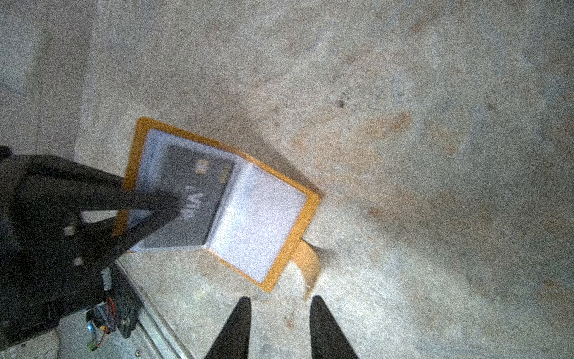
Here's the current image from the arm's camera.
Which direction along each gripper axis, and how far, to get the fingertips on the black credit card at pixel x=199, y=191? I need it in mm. 72 mm to the left, then 6 mm up, then 97 mm forward
